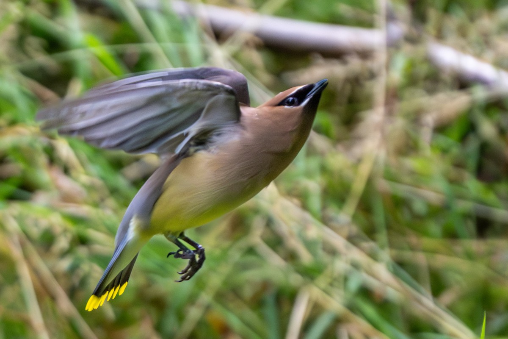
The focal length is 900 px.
Q: Whats the length of the cedar waxwing located at (191,150)
Tell me briefly.
A: Approximately 0.153m.
